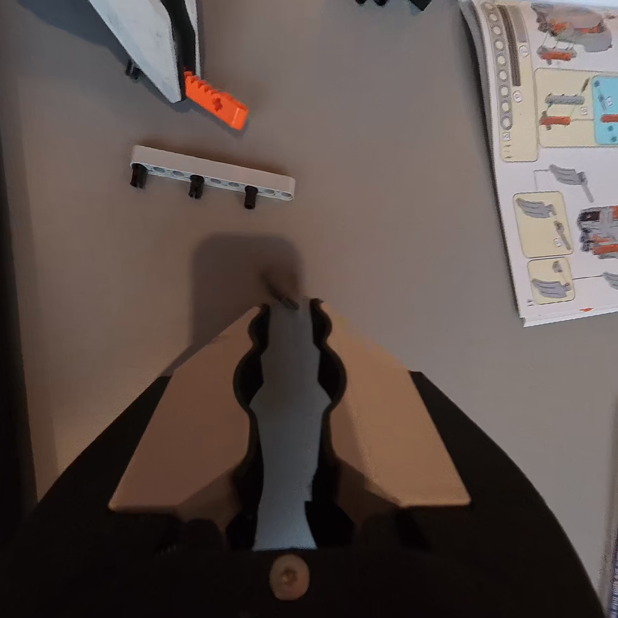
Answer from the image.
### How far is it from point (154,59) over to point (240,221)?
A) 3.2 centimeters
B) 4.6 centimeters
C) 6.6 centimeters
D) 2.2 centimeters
C)

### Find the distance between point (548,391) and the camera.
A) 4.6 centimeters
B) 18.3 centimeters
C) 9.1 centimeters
B)

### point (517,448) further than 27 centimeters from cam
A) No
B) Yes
A)

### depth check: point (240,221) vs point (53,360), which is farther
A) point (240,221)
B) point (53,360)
A)

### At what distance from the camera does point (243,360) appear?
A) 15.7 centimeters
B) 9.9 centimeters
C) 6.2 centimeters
B)

